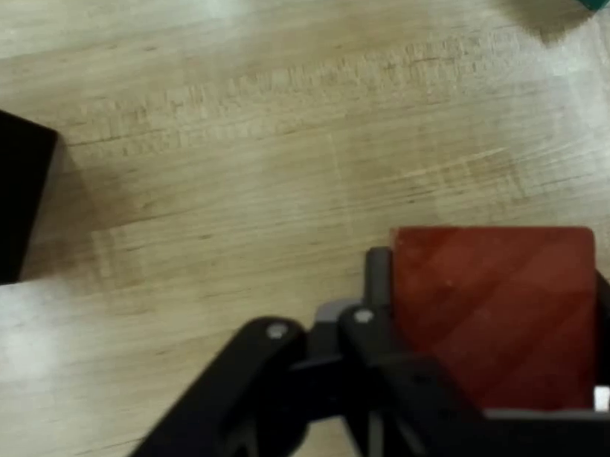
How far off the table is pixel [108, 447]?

around 0 millimetres

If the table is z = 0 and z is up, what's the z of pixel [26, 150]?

around 19 millimetres

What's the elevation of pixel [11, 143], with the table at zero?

around 29 millimetres

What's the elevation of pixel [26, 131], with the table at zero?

around 22 millimetres

